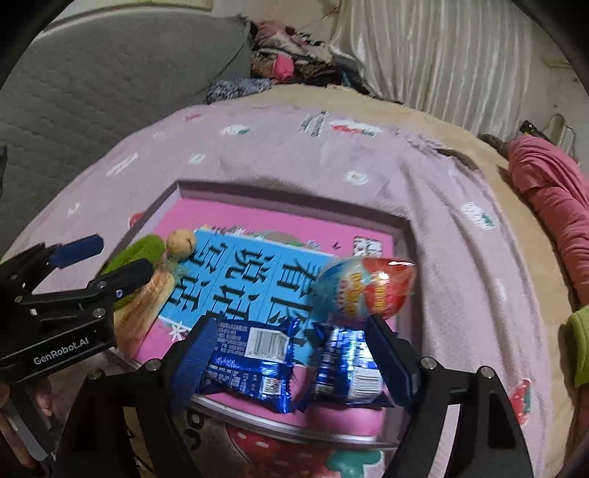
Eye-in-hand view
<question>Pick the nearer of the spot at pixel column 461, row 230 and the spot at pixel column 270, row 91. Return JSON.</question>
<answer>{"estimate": "spot at pixel column 461, row 230"}</answer>
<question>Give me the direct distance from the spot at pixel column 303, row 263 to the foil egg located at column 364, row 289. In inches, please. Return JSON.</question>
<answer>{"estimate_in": 3.2}</answer>
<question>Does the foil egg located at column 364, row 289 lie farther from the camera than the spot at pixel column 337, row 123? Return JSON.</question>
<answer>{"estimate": false}</answer>
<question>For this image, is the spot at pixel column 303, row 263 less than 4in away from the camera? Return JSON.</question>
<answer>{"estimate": false}</answer>
